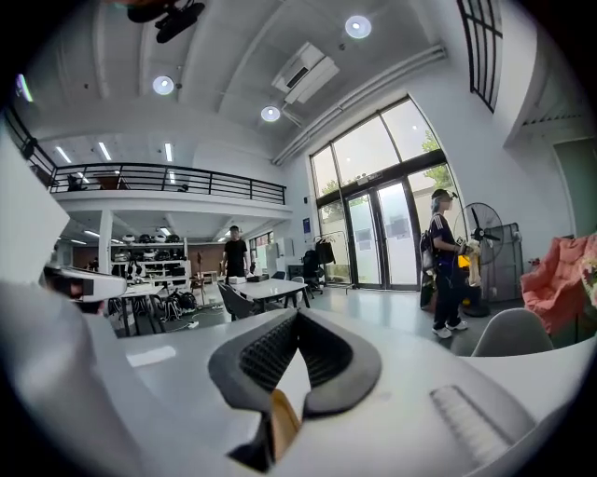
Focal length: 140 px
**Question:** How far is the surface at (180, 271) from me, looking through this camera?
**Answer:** 316.8 cm

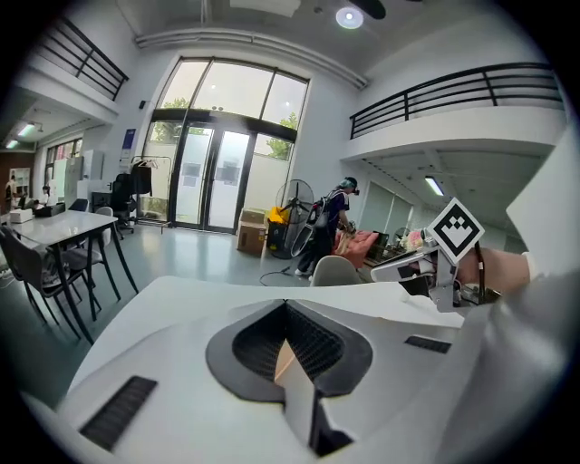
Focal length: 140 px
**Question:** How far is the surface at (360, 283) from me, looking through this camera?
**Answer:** 74.2 cm

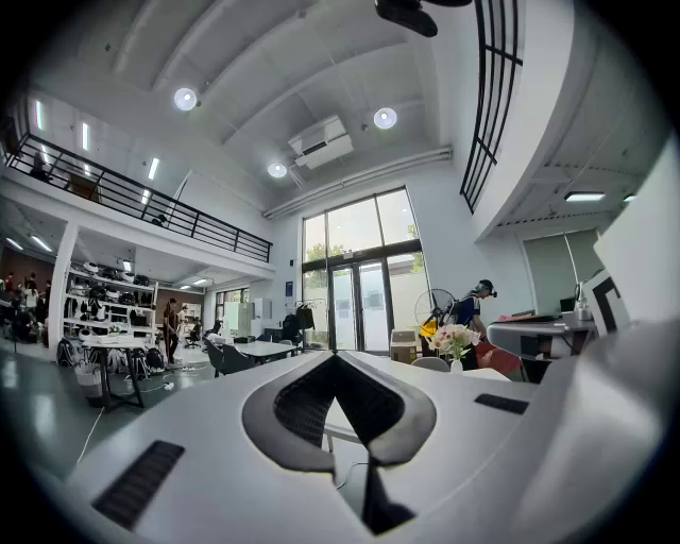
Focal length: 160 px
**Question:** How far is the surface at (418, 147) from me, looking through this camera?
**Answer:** 353.9 cm

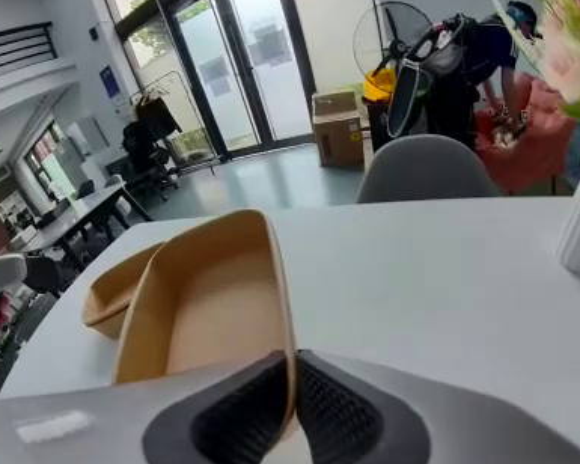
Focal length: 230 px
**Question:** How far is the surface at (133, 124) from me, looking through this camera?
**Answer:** 278.4 cm

